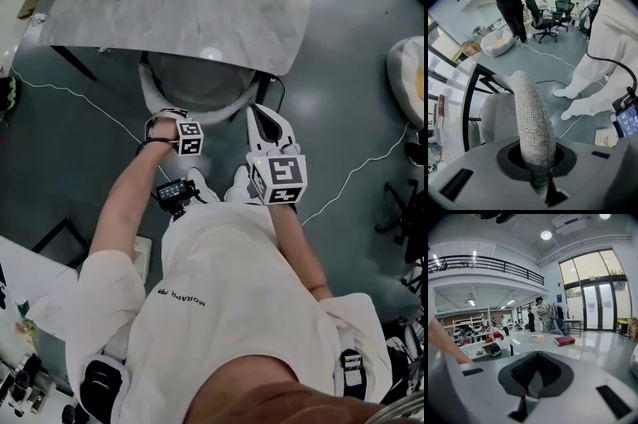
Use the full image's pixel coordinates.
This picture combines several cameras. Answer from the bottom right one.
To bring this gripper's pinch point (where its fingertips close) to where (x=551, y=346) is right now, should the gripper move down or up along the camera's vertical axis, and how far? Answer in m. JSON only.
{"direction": "down", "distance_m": 0.274}

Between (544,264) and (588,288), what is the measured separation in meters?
3.475

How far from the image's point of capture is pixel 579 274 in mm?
2460

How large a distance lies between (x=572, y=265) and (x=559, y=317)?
3.354 m

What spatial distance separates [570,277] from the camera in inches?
112.54

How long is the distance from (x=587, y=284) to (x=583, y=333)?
261.7cm

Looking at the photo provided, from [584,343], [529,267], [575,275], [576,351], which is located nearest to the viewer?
[576,351]

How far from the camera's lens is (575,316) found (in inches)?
120.51

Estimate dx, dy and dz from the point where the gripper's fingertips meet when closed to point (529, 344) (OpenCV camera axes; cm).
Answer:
(-5.4, 29.4, 71.4)

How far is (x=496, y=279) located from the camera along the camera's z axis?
1.906m

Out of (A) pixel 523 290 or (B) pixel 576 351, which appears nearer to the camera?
(B) pixel 576 351

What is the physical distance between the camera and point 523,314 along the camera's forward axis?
5.558 meters

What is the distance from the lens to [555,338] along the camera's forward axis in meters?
0.793

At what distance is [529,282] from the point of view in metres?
2.801

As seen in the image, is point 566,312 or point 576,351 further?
point 566,312

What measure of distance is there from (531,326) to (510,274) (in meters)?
2.508

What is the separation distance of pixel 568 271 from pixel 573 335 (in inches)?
148.20

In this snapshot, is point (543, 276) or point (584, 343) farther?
point (543, 276)

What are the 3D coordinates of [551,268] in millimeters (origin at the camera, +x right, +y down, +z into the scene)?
(1186, -3422, 3362)

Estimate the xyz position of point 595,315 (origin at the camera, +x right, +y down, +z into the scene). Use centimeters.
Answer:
(315.8, -16.5, 225.9)

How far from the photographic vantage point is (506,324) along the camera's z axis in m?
4.448

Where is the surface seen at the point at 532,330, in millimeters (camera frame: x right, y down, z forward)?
(-14, 601, 3143)

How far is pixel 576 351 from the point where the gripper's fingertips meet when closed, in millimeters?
622

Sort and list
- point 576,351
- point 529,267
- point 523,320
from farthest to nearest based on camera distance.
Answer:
point 523,320, point 529,267, point 576,351

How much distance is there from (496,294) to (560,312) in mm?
3789

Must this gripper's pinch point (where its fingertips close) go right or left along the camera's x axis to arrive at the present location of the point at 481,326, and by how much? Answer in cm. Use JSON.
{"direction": "left", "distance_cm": 187.6}

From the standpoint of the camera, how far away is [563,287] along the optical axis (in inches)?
123.73
